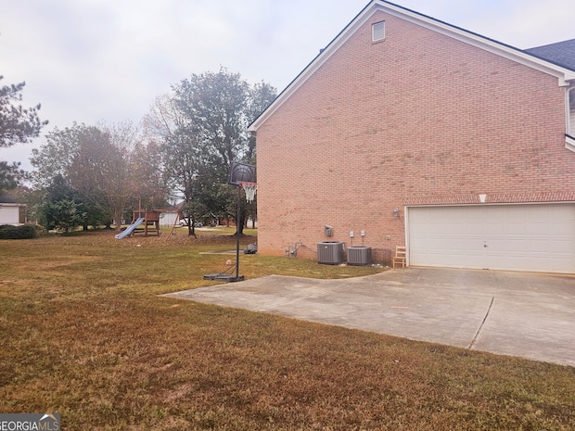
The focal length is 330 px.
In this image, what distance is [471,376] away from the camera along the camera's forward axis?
3385mm

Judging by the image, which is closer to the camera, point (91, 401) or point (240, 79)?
point (91, 401)

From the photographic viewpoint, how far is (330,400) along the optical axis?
2923 mm

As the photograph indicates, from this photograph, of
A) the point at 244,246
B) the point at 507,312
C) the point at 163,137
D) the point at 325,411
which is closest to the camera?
the point at 325,411

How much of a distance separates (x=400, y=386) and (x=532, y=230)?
9982mm

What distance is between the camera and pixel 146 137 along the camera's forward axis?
25.5m

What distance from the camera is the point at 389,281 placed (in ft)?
30.9

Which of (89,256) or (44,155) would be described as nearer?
(89,256)

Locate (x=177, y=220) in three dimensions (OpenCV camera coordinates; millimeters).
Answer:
(-8149, 335, 24713)

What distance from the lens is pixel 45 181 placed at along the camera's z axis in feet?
99.5

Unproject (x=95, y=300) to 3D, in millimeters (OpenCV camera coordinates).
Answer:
(-3830, 1695, 6658)

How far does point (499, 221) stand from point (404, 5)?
901 centimetres

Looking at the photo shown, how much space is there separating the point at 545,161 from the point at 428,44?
5.73 metres

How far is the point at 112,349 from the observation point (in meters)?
4.07

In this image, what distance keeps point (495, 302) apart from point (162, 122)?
79.6 feet

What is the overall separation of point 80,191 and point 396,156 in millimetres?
28590

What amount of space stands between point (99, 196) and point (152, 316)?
94.1 feet

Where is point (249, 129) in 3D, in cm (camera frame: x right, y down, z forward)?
(-188, -421, 1619)

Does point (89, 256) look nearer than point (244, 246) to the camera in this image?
Yes

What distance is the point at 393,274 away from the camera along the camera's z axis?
415 inches

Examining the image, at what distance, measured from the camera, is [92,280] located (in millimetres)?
9026

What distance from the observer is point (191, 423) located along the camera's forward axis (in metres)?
2.61

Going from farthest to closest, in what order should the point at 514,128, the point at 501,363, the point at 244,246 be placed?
1. the point at 244,246
2. the point at 514,128
3. the point at 501,363
